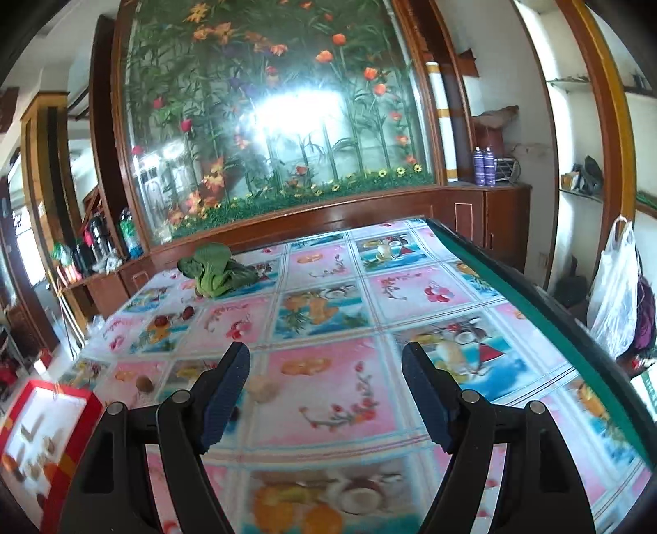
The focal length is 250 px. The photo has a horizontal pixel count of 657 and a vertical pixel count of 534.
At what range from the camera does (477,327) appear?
9.89 inches

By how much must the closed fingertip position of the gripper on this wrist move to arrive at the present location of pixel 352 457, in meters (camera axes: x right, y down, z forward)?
(0.019, 0.100, 0.028)

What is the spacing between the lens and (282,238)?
50.53 inches

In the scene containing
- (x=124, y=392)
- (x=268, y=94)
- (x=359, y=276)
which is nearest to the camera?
(x=124, y=392)

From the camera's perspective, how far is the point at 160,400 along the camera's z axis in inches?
9.03

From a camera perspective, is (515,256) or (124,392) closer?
(124,392)

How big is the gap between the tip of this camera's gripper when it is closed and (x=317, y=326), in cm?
19.3

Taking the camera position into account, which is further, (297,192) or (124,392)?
(297,192)

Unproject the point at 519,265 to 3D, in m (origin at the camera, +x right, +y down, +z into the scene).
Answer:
(1.248, -0.082, 1.285)

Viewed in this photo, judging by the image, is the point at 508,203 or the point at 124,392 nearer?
the point at 124,392

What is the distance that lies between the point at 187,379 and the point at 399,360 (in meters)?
0.249

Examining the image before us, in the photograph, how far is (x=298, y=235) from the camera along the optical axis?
128.5cm

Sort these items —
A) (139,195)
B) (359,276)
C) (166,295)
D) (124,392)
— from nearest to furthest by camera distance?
(124,392), (359,276), (166,295), (139,195)

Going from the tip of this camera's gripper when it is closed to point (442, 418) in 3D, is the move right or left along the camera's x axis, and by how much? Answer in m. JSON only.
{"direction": "right", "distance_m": 0.035}

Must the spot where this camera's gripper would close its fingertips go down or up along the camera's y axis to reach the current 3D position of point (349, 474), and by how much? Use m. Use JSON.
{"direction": "down", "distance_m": 0.107}

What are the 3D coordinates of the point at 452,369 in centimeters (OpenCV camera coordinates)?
(12.2, 8.8, 21.1)

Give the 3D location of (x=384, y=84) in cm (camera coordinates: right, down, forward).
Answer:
(32.3, -105.2, 105.6)

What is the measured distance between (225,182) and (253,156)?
206 mm

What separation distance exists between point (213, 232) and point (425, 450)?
1330 mm

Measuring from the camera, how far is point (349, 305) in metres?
0.351

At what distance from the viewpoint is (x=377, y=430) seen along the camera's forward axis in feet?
0.576

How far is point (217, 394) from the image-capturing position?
0.242 ft

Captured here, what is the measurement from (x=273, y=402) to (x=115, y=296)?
1.601 meters

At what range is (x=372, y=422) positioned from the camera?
0.184 meters

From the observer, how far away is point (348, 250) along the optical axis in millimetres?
515

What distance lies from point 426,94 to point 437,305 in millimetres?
1335

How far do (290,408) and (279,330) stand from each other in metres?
0.129
